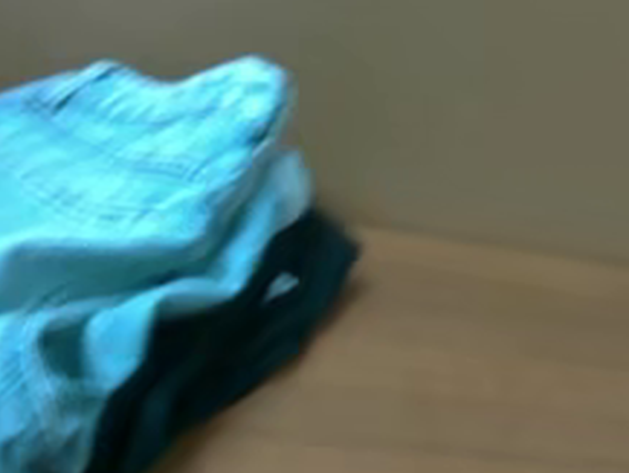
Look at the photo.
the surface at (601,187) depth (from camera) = 23.7 inches
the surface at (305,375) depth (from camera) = 18.3 inches
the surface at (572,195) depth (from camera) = 23.9 inches
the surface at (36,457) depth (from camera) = 12.5 inches
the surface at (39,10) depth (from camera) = 24.0 inches
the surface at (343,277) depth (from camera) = 20.8 inches
